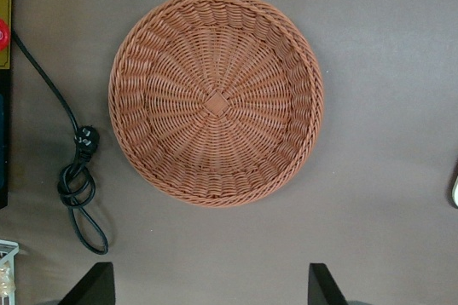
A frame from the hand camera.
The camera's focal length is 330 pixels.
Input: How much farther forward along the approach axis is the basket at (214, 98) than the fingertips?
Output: Approximately 33.9 centimetres
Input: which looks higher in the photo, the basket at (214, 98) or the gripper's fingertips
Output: The basket at (214, 98)
